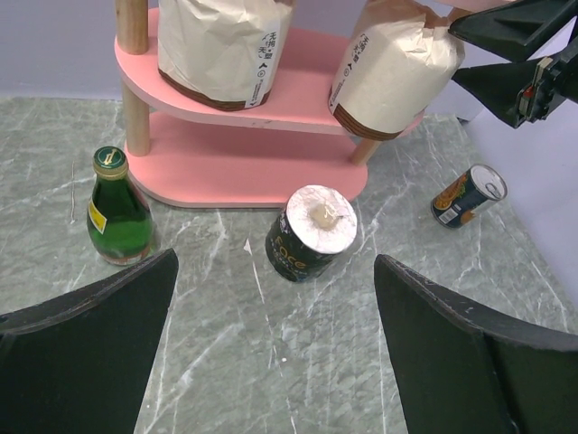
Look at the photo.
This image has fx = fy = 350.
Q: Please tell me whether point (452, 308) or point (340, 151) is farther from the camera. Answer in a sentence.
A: Ranking point (452, 308) and point (340, 151) by depth, the farther comes out as point (340, 151).
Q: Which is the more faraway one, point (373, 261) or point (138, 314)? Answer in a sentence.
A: In terms of distance to the camera, between point (373, 261) and point (138, 314) the larger belongs to point (373, 261).
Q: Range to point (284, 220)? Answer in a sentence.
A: The image puts point (284, 220) at a depth of 17.5 in.
